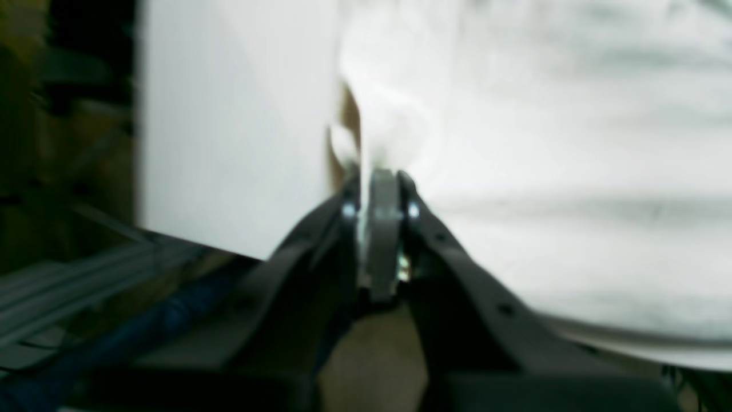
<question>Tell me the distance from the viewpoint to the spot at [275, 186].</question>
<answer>roughly 19 cm</answer>
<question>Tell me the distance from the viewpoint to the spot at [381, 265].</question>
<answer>roughly 10 cm</answer>
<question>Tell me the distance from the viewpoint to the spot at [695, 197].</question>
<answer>roughly 14 cm</answer>
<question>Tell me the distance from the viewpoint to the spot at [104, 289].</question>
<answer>roughly 45 cm</answer>
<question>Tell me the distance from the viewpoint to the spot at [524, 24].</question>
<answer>roughly 14 cm</answer>
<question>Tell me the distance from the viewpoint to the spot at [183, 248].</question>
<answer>roughly 57 cm</answer>
